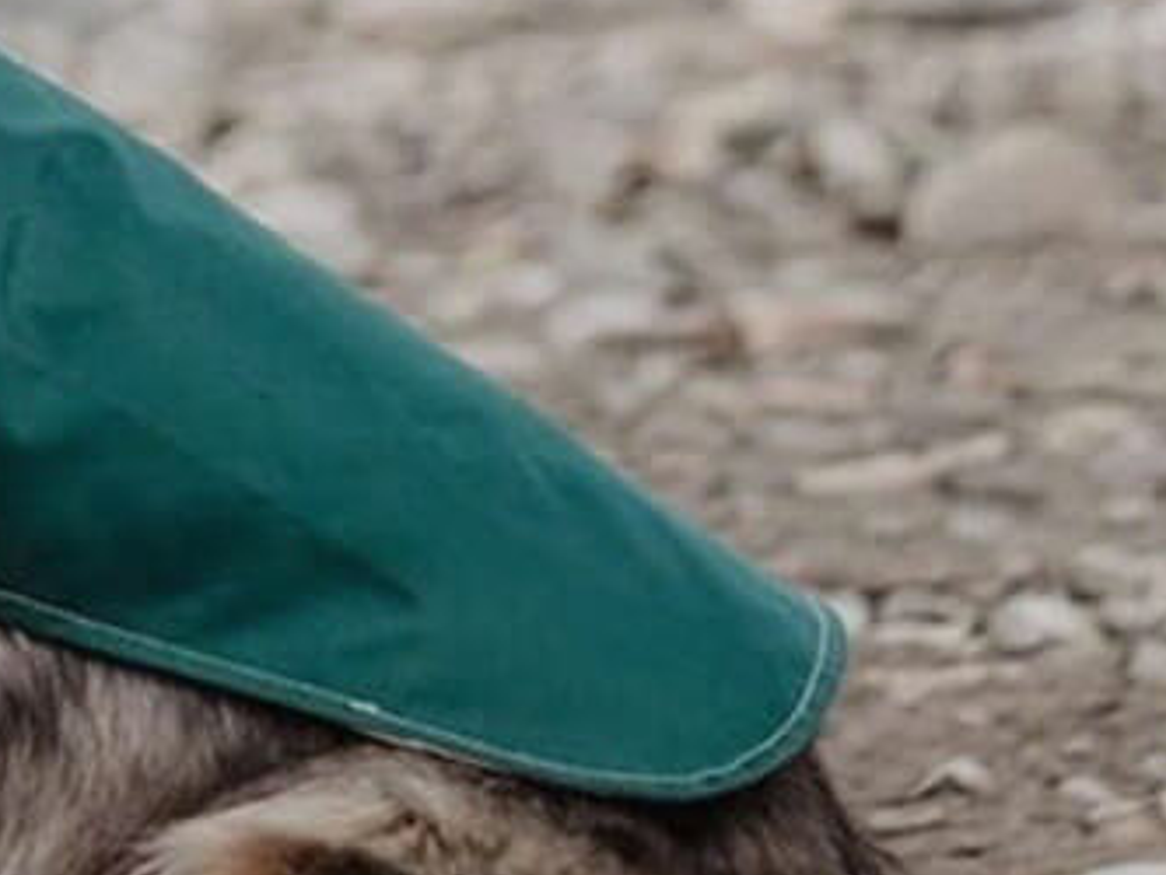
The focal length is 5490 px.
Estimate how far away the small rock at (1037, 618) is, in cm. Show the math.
Edges: (986, 628), (1095, 618)
Physical size ≈ 16.8 cm
Apparent size = √((1095 − 986)² + (628 − 618)²) = 109 px
Depth = focal length × physical size ÷ apparent size = 5490 × 16.8 ÷ 109 = 846.2 cm
